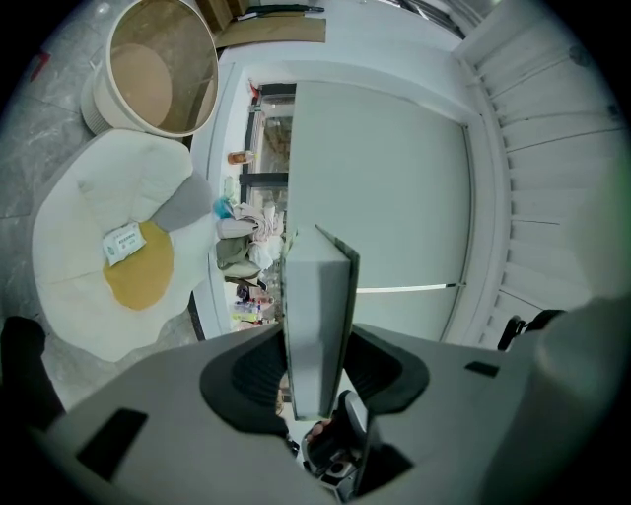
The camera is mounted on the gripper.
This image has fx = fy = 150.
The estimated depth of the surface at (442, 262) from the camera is 116.7 centimetres.
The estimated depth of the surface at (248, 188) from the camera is 109.8 centimetres.
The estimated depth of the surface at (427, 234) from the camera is 111.4 centimetres.
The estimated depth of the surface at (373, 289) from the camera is 116.2 centimetres.
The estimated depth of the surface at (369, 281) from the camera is 114.8 centimetres.
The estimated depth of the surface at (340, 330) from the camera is 8.6 centimetres.
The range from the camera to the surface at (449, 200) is 107.5 centimetres.
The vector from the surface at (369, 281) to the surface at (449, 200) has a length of 108.6 centimetres.
